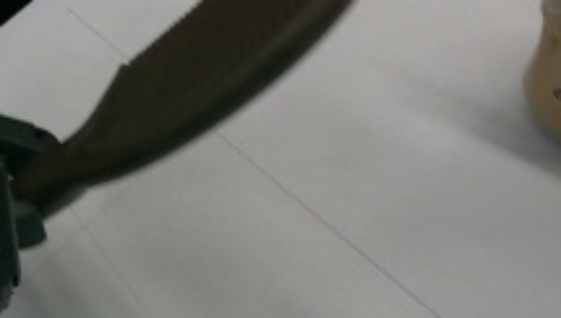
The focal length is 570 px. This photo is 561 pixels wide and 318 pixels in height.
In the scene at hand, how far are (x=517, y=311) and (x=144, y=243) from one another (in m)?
0.181

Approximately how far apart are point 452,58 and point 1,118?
22.2cm

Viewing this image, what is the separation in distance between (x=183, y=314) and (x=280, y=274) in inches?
2.01

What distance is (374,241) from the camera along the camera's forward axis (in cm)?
26.2

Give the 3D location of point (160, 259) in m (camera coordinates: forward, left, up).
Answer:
(0.293, 0.063, -0.052)

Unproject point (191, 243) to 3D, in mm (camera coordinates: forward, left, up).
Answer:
(293, 46, -44)

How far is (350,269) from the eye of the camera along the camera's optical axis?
25.9 cm

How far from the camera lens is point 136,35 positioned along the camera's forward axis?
404 millimetres

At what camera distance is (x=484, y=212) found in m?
0.254

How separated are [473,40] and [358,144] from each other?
0.274 feet

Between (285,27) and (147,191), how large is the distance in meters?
0.243

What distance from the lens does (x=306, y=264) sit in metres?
0.267

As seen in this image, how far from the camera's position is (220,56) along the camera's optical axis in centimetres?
11.2

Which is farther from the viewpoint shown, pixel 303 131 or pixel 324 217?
pixel 303 131

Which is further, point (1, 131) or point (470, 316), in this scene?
point (470, 316)

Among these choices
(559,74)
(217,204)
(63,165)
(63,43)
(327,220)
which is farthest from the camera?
(63,43)

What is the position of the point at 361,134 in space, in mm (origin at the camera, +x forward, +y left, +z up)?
(296, -41, 13)

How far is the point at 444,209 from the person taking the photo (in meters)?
0.260

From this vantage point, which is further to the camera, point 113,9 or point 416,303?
point 113,9

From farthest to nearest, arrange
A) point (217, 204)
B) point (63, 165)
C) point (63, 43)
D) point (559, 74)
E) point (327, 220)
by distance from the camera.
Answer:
point (63, 43), point (217, 204), point (327, 220), point (559, 74), point (63, 165)

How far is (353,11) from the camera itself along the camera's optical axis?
1.133ft

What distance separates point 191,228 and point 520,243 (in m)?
0.156

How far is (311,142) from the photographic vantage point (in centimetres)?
30.3
